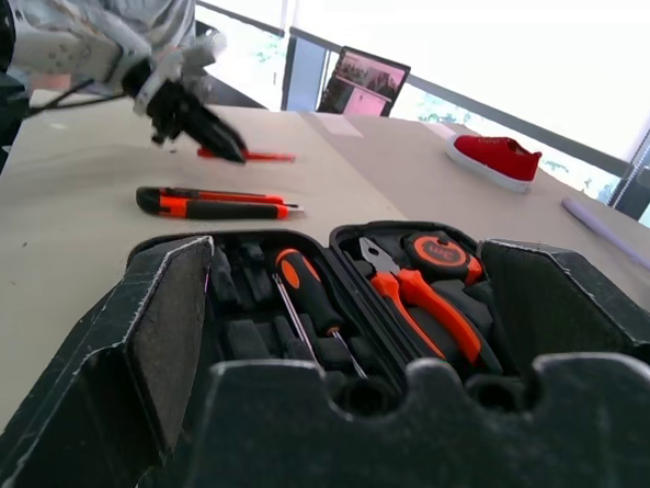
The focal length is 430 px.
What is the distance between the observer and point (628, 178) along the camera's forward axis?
31.62 inches

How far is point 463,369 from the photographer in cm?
27.3

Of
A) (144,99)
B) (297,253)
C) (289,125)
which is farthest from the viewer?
(289,125)

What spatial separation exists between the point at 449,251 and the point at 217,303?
8.00 inches

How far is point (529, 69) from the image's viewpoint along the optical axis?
91.2cm

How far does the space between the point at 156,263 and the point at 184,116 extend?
38.8 cm

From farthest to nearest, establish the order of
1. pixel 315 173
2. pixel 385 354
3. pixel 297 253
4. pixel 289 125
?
pixel 289 125, pixel 315 173, pixel 297 253, pixel 385 354

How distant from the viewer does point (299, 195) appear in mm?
481

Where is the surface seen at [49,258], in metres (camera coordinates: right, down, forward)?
(-0.198, 0.010, 0.307)

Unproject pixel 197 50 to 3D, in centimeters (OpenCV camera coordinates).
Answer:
(-12.0, -18.3, 40.2)

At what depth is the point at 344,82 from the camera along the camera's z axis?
116.6 centimetres

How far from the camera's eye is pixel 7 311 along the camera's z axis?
256 millimetres

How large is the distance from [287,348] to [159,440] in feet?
0.612

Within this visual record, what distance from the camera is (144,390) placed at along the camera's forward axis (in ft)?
0.199

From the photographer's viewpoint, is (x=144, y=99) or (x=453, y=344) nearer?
(x=453, y=344)

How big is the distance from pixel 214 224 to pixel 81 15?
0.223 m

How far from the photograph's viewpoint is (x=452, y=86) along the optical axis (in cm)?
106.1

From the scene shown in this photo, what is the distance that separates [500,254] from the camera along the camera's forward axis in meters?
0.093

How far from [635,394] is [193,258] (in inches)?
2.93

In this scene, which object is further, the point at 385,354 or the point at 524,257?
the point at 385,354

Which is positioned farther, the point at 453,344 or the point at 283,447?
the point at 453,344

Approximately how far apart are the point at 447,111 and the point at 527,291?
1.074m

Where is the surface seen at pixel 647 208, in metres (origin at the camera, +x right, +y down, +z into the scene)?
(0.632, -0.069, 0.846)
